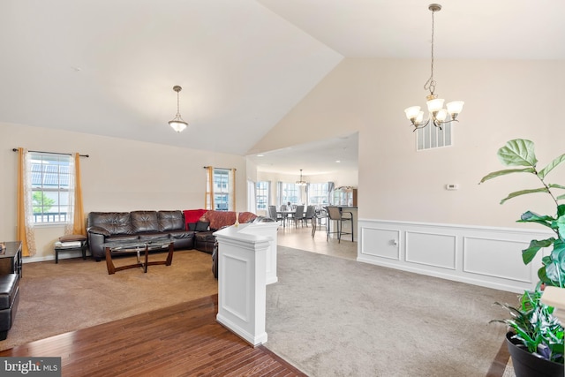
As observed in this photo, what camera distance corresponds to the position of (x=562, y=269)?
4.89 ft

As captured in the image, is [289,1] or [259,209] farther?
[259,209]

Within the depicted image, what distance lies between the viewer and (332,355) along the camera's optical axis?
2131mm

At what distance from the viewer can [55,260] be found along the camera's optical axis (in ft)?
16.9

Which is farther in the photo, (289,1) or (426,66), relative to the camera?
(426,66)

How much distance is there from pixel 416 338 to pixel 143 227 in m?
5.75

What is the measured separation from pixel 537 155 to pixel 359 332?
131 inches

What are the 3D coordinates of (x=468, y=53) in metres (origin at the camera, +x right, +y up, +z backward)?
(2.52, 1.83, -3.61)

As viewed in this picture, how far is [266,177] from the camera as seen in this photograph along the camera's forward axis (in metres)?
12.9

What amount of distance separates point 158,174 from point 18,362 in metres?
5.21

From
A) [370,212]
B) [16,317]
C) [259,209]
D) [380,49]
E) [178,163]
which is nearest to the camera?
[16,317]

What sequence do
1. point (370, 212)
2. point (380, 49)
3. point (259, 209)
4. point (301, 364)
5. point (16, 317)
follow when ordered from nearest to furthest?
point (301, 364), point (16, 317), point (380, 49), point (370, 212), point (259, 209)

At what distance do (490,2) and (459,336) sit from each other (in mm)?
3071

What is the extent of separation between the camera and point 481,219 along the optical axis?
3.79 m

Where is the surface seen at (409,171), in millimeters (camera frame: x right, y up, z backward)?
(2137, 283, -4500)

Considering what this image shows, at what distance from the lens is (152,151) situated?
21.9 ft

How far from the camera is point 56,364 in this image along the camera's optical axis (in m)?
1.98

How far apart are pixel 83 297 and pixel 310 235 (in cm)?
630

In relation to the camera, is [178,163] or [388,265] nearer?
[388,265]

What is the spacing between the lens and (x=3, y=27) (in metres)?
3.40

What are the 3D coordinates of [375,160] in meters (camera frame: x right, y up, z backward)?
(1.72, 0.52, -4.93)

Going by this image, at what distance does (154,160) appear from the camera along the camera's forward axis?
264 inches

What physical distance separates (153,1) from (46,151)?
392 cm
